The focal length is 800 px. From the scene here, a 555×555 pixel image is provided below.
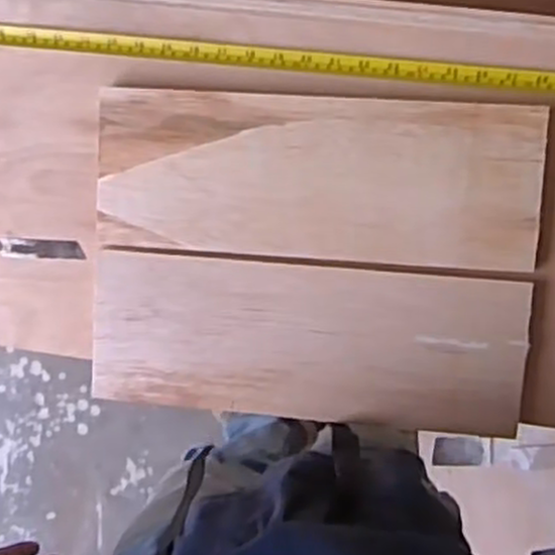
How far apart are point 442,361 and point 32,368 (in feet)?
3.259

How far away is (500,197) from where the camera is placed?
2.198 feet

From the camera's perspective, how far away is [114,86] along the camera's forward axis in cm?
71.6

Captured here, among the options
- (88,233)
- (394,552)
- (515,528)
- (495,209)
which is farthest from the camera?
(515,528)

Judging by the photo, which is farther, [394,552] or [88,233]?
[88,233]

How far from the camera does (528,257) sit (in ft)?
2.172

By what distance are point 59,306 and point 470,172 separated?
395 mm

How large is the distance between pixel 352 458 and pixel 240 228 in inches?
8.77

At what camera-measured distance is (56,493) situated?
1.484 m

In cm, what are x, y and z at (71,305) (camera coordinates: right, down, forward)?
(-19.1, 2.6, 75.1)

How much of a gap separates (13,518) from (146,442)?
292mm

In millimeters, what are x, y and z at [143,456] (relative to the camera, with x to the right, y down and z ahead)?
(-243, 328, 1459)

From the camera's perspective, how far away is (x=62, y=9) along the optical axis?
74.0cm

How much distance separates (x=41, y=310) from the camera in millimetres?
764

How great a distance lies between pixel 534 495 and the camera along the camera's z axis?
51.61 inches

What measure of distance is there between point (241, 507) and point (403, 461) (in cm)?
14.0

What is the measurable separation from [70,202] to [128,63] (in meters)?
0.136

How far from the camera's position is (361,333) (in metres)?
0.705

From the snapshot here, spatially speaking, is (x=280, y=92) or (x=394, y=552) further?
(x=280, y=92)

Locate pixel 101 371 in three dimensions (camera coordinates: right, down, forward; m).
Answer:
(-0.161, 0.087, 0.738)

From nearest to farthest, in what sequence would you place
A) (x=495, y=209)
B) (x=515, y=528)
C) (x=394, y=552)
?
(x=394, y=552) → (x=495, y=209) → (x=515, y=528)

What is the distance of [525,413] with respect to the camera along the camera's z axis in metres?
0.699

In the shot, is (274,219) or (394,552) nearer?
(394,552)
